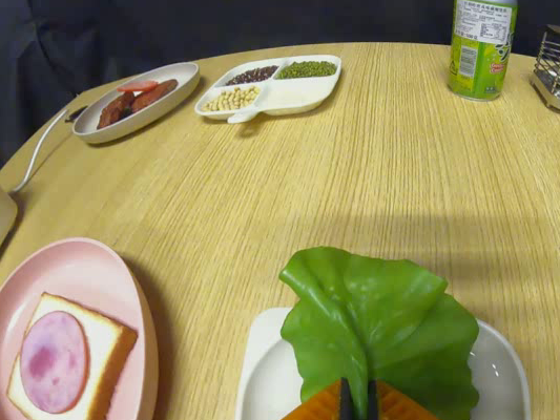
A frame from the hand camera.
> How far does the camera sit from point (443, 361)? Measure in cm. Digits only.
12
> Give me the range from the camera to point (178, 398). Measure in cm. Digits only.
16
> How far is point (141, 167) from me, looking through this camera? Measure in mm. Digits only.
348
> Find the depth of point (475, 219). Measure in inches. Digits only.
8
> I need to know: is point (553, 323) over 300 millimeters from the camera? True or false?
false
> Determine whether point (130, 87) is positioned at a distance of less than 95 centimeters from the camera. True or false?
true
